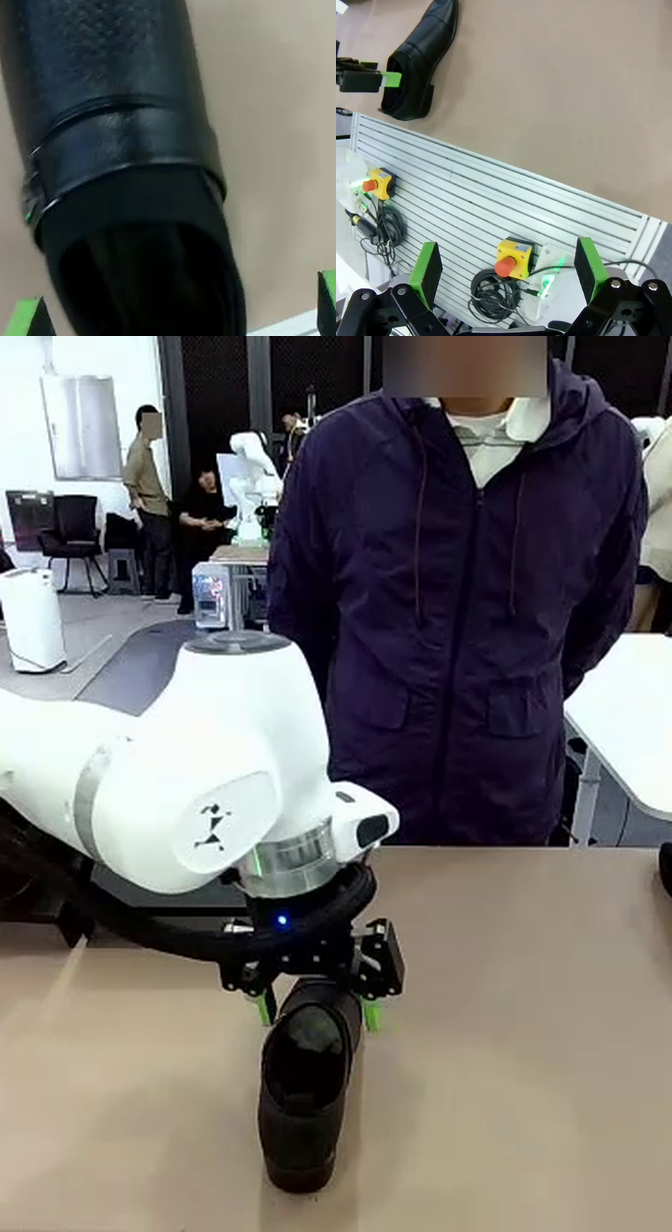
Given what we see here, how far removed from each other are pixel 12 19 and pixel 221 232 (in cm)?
11.3

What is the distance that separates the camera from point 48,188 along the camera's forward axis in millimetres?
163

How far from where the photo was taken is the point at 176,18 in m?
0.181

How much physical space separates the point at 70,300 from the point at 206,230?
0.187 ft

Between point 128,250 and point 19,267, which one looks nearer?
point 128,250

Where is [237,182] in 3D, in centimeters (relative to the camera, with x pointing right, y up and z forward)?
(3.7, -0.8, 25.7)

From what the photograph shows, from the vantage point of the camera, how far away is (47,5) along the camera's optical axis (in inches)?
6.64

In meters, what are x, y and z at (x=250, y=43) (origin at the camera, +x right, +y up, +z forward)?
(0.041, 0.062, 0.235)

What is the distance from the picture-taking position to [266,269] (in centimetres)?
27.6

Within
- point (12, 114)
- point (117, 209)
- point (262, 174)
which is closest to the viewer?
point (117, 209)

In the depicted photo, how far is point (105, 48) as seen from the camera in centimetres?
16.6

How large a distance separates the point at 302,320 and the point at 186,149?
0.359 meters

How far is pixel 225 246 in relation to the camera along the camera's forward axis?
0.166 m

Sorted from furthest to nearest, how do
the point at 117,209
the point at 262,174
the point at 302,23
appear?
the point at 262,174 > the point at 302,23 > the point at 117,209

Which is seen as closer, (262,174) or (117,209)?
(117,209)

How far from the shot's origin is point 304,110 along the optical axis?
24.9cm

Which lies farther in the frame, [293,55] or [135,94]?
[293,55]

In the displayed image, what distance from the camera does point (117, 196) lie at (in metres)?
0.154

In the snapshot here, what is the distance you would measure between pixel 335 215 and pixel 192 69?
0.140 meters

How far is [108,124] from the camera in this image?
160mm

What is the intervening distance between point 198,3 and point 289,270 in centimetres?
16.0

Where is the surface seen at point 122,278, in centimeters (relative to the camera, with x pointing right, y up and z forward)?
(-1.7, -4.1, 17.5)

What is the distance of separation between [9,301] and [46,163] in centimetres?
13.6
